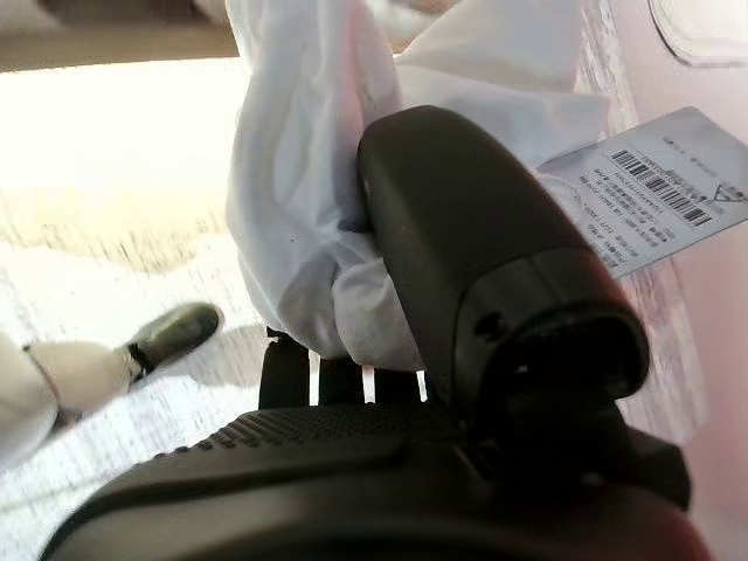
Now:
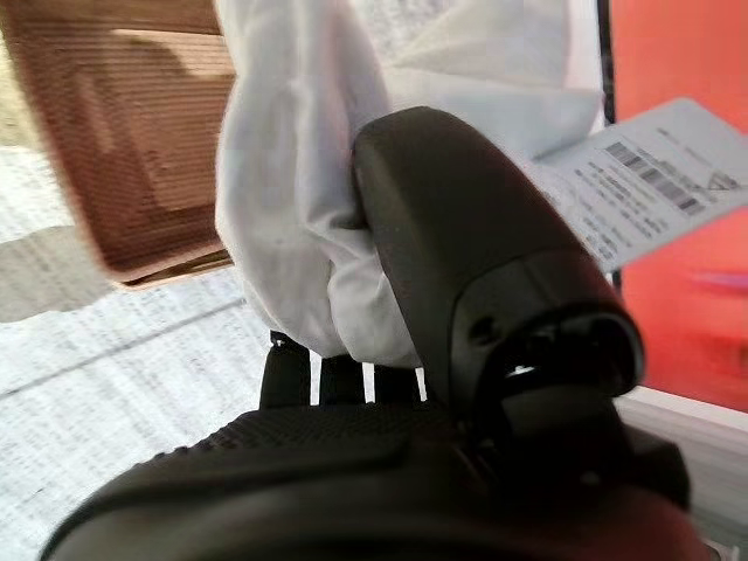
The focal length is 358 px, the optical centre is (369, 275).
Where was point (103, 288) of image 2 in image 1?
hidden
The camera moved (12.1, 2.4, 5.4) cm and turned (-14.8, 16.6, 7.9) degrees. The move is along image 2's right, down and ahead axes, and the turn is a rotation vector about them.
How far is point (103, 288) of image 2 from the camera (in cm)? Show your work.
Same point in image 1: hidden, so can't triangulate
Depth by eye ≈ 60.7 cm
